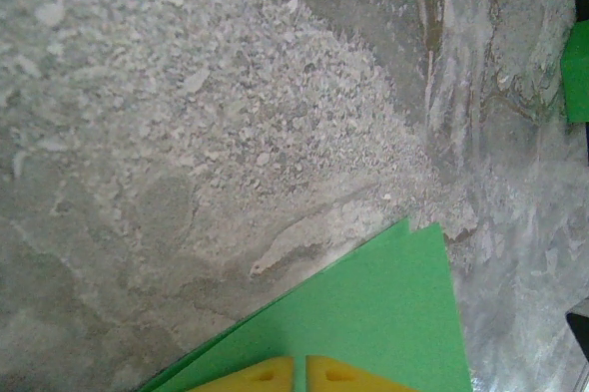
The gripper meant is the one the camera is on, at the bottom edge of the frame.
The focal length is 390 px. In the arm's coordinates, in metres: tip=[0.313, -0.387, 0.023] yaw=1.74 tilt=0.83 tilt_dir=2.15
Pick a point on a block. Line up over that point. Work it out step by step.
Block: at (583, 65)
Going straight down, the gripper lands at: (283, 370)
Gap right in the image: about 0.207 m
Gap up in the image: about 0.105 m
Image right, in the arm's axes = (cos(yaw), sin(yaw)) = (cos(1.74), sin(1.74)) = (-0.168, 0.986)
Image up, in the arm's axes = (-sin(yaw), cos(yaw)) = (-0.986, -0.168)
Move = gap right * image right + gap up * image up = 0.207 * (-0.168, 0.986) + 0.105 * (-0.986, -0.168) = (-0.138, 0.186) m
New position = tip + move = (0.313, -0.387) + (-0.138, 0.186) = (0.175, -0.201) m
Length of the move = sqrt((-0.138)^2 + 0.186^2) = 0.232 m
Lined up before the move (within 0.02 m)? 0.232 >= 0.02, so no
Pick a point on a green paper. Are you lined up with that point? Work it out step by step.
Green paper: at (379, 312)
Going straight down, the gripper lands at: (283, 370)
Gap right in the image: about 0.041 m
Gap up in the image: about 0.004 m
Image right, in the arm's axes = (cos(yaw), sin(yaw)) = (cos(1.74), sin(1.74)) = (-0.168, 0.986)
Image up, in the arm's axes = (-sin(yaw), cos(yaw)) = (-0.986, -0.168)
Move = gap right * image right + gap up * image up = 0.041 * (-0.168, 0.986) + 0.004 * (-0.986, -0.168) = (-0.011, 0.040) m
New position = tip + move = (0.313, -0.387) + (-0.011, 0.040) = (0.302, -0.347) m
Length of the move = sqrt((-0.011)^2 + 0.040^2) = 0.041 m
Lined up (within 0.02 m)? 0.041 >= 0.02, so no
